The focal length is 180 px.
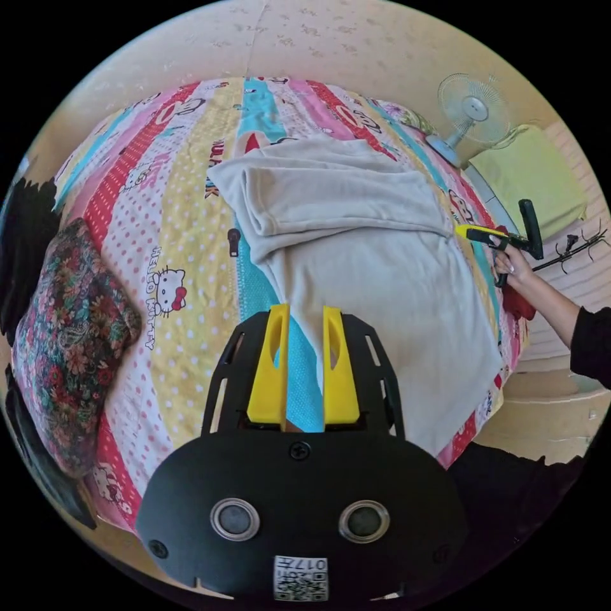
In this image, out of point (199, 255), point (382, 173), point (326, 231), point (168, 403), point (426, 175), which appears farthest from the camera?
point (426, 175)

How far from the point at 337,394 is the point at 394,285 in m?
0.233

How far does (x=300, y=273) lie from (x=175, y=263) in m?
0.150

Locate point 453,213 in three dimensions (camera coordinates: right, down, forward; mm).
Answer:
(436, -295, 378)

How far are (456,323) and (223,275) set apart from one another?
15.46 inches

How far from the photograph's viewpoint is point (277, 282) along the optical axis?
0.198m

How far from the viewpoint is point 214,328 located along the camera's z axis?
16.8 cm

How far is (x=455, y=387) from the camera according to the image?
0.240m

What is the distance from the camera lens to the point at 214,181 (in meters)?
0.187

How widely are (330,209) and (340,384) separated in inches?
9.12

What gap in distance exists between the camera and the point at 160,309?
15.7 centimetres

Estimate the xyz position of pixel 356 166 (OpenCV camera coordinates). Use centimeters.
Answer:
(9.3, -27.5, 26.4)

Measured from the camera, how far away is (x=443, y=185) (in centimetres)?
42.6

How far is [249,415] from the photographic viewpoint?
0.200 feet

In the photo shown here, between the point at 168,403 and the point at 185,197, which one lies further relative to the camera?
the point at 185,197

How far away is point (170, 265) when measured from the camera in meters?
0.167

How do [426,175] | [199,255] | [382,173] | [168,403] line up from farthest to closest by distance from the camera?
[426,175] > [382,173] > [199,255] > [168,403]

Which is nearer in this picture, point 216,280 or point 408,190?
point 216,280

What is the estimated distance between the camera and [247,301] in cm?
18.9

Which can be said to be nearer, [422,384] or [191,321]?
[191,321]

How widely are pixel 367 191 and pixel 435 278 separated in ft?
0.650

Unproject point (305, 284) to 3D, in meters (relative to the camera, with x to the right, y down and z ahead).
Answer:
(-0.002, -0.032, 0.211)

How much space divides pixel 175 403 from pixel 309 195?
0.298 m
